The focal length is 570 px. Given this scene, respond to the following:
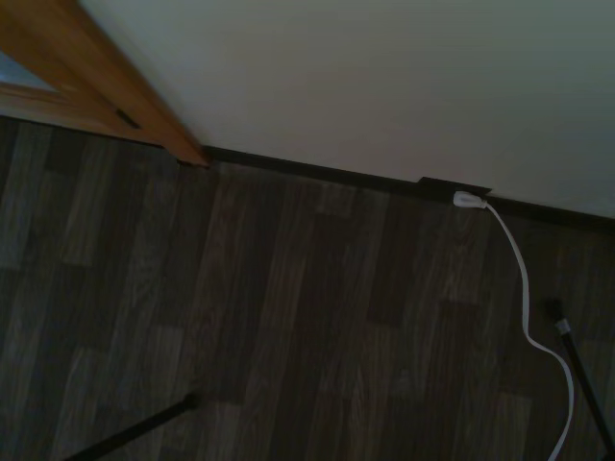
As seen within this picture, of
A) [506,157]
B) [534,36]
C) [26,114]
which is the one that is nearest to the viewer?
[534,36]

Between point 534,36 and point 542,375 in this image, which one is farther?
point 542,375

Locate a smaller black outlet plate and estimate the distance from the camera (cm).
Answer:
(454, 186), 104.2 cm

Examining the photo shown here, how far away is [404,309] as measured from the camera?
1201mm

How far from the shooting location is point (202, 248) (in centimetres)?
120.3

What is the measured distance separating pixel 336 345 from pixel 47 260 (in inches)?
24.58

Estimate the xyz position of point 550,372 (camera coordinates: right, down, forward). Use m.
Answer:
(0.485, 0.286, 1.201)

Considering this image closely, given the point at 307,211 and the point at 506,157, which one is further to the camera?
the point at 307,211

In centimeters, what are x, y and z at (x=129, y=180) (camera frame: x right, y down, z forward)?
(-38.8, -11.2, 120.4)

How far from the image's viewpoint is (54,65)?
0.652 metres

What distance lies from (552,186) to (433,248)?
332 mm

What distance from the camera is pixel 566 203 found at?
1.019 m

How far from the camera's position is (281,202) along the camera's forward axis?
120.3cm

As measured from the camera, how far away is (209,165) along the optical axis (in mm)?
1195

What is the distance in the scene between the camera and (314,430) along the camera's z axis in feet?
3.923

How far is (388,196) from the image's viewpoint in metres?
1.204

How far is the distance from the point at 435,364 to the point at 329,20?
896mm

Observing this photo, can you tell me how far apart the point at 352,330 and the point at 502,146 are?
0.588m
